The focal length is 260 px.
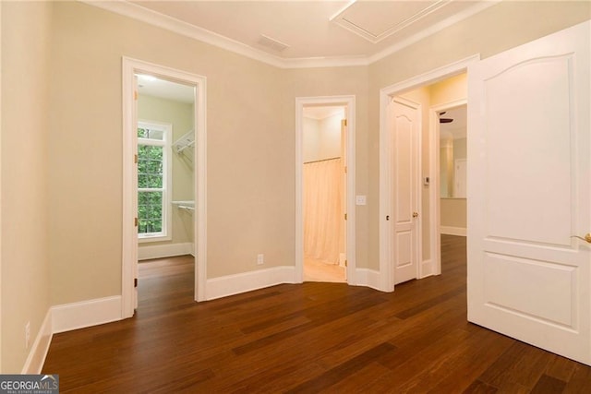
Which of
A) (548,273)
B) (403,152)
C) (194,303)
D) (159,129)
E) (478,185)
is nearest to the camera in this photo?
(548,273)

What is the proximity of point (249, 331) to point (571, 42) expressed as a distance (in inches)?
132

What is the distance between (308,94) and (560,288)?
318cm

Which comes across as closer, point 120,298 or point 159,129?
point 120,298

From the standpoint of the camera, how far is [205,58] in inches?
118

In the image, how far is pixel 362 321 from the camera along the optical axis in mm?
2473

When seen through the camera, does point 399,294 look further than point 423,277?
No

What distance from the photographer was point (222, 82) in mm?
3107

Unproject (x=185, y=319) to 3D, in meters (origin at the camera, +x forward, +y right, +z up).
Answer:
(2.52, -1.08, -1.20)

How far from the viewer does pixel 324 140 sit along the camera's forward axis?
232 inches

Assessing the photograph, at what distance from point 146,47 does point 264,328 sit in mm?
3013

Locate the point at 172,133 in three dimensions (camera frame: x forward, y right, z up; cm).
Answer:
(529, -253, 131)

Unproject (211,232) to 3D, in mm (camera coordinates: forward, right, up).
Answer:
(3025, -990, -422)

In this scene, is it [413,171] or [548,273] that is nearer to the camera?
[548,273]

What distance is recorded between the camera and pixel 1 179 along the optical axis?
114 cm

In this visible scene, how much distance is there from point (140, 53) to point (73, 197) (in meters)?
1.55

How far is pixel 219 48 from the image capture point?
10.1ft

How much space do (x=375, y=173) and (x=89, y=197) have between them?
10.2 ft

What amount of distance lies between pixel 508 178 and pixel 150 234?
5.58 m

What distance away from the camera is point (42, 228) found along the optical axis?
1.96 meters

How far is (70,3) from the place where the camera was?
2307 millimetres

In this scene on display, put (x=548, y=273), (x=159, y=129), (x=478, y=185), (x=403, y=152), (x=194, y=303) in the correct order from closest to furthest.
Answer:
(x=548, y=273) → (x=478, y=185) → (x=194, y=303) → (x=403, y=152) → (x=159, y=129)

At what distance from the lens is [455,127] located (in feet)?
25.2
